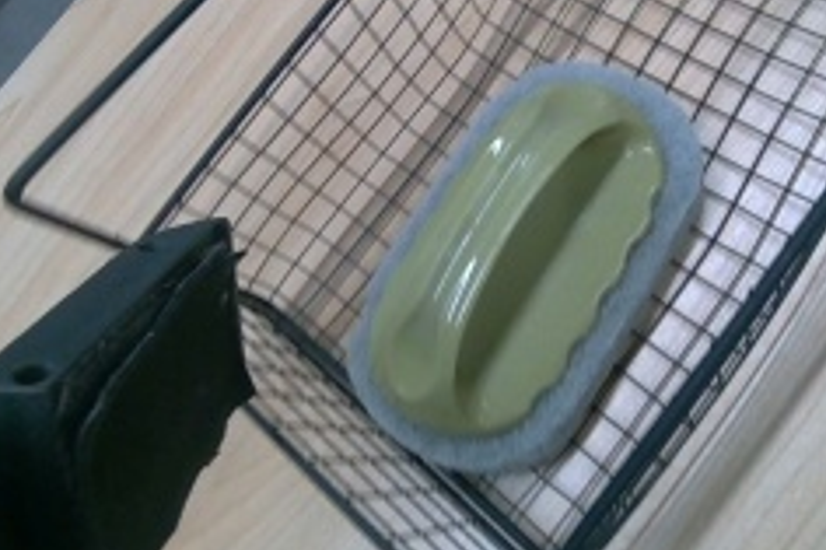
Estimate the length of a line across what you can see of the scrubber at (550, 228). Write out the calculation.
True size ≈ 13.5 cm
Opposite edges: (413, 451), (642, 82)
Apparent size = √((642 - 413)² + (451 - 82)²) = 434 px
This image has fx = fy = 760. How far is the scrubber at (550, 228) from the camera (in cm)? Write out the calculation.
Depth = focal length × true size / apparent size = 760 × 13.5 / 434 = 23.6 cm
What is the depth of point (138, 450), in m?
0.070
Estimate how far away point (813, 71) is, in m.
0.250
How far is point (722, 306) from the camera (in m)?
0.236
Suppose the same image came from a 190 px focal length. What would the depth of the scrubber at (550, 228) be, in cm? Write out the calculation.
Depth = focal length × true size / apparent size = 190 × 13.5 / 434 = 5.9 cm
